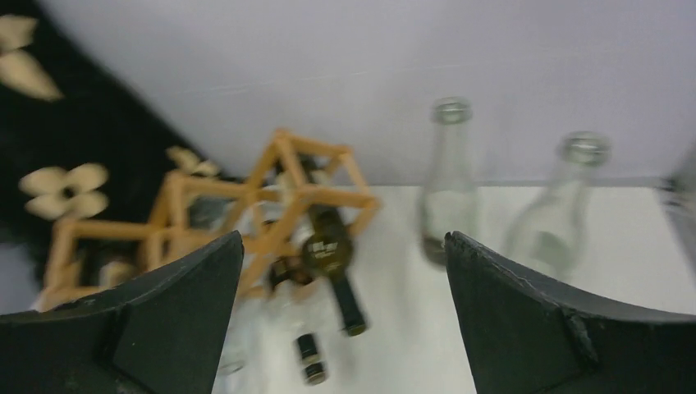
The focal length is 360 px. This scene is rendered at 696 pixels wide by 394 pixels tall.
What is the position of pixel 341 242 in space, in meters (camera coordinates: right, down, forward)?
(-0.006, 0.054, 0.433)

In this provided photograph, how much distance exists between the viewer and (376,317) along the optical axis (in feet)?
1.762

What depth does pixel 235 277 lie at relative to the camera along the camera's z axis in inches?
5.52

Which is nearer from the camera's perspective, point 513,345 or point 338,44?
point 513,345

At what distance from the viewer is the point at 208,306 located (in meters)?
0.112

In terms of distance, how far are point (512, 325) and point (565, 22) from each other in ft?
1.554

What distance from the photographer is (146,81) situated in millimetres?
593

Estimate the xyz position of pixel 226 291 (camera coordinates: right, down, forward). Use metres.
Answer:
(-0.043, 0.034, 0.127)

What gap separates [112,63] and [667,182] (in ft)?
3.087

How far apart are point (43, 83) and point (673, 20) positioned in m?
0.807

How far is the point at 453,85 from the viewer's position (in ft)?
1.706

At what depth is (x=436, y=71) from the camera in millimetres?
504

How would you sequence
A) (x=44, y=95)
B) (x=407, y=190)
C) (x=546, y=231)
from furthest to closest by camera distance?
(x=407, y=190), (x=44, y=95), (x=546, y=231)

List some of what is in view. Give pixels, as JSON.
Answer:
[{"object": "rack", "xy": [282, 193]}]

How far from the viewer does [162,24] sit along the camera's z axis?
0.503 m

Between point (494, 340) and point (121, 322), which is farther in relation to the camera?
point (494, 340)

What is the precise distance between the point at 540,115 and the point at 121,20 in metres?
0.635

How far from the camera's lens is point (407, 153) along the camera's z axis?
0.645m
